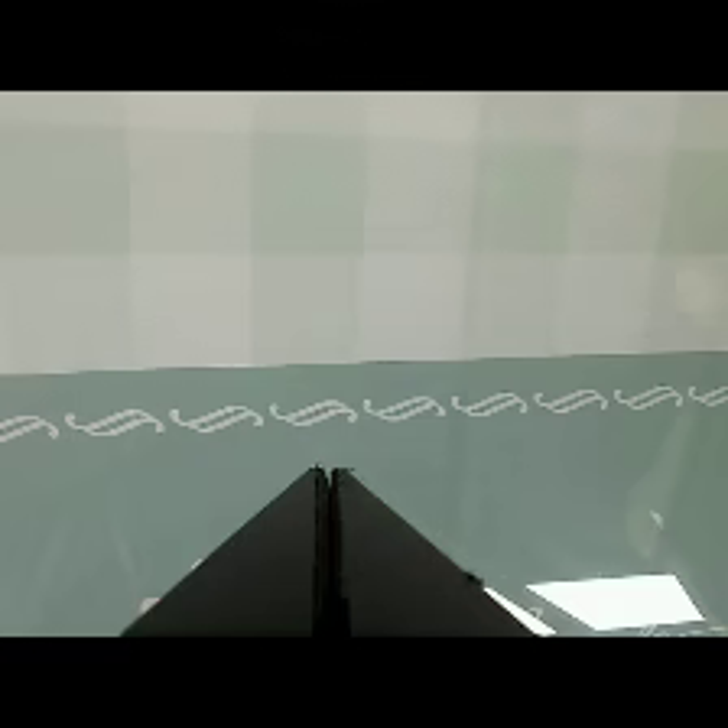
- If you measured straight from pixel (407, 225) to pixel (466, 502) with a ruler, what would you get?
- 11.3 cm
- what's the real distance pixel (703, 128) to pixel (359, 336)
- 15.3 cm
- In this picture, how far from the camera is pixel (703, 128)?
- 29.5 cm
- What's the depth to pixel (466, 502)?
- 31.3 cm
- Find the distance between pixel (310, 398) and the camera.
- 28.5 cm
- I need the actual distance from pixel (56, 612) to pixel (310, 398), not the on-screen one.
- 12.0 cm
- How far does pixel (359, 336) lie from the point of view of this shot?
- 28.3 cm
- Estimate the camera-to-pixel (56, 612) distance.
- 28.1 cm
